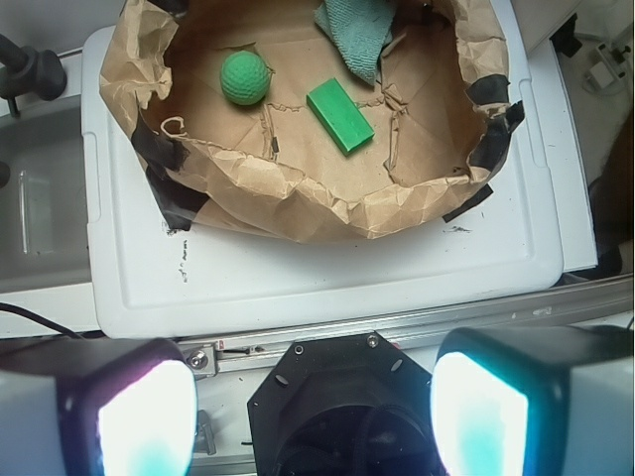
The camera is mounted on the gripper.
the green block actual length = 6.3 centimetres
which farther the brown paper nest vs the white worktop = the white worktop
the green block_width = 3.3 centimetres
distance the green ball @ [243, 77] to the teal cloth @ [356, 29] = 10.2 centimetres
